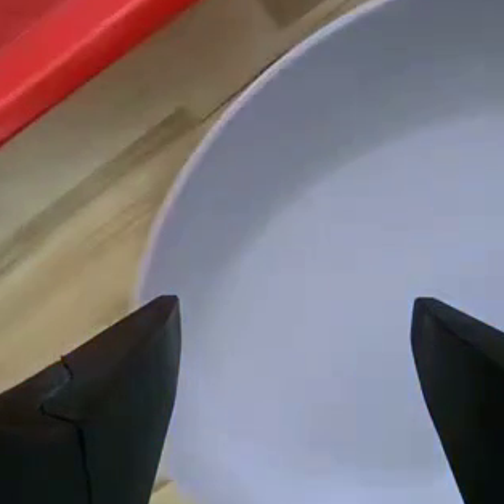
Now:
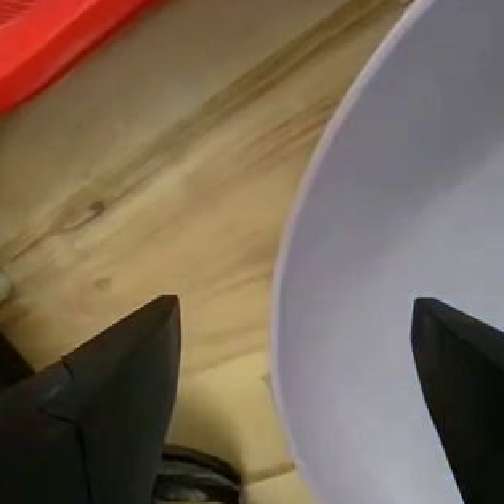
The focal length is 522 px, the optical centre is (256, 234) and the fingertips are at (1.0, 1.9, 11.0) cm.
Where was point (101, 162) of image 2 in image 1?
out of view
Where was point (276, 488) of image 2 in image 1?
out of view
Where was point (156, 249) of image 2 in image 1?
[21, 324]
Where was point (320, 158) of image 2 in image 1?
[162, 222]
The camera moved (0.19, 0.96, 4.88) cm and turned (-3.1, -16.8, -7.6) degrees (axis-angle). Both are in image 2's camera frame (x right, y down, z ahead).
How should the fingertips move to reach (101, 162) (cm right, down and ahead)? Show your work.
In image 1: out of view, so can't triangulate
Depth ≈ 15.9 cm
Right of the camera = (x - centre x) · depth / focal length = (101 - 256) · 15.9 / 522 = -4.7 cm
Down from the camera = (y - centre y) · depth / focal length = (162 - 234) · 15.9 / 522 = -2.2 cm
Offset = (right, down, depth) - fingertips = (-4.7, -2.2, 15.9) - (1.0, 1.9, 11.0) = (-5.7, -4.1, 4.9) cm
Between the fingers? no
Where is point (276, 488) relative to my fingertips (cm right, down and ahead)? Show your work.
In image 1: out of view, so can't triangulate
Depth ≈ 20.7 cm
Right of the camera = (x - centre x) · depth / focal length = (276 - 256) · 20.7 / 522 = 0.8 cm
Down from the camera = (y - centre y) · depth / focal length = (488 - 234) · 20.7 / 522 = 10.1 cm
Offset = (right, down, depth) - fingertips = (0.8, 10.1, 20.7) - (1.0, 1.9, 11.0) = (-0.2, 8.2, 9.7) cm
Between the fingers? no
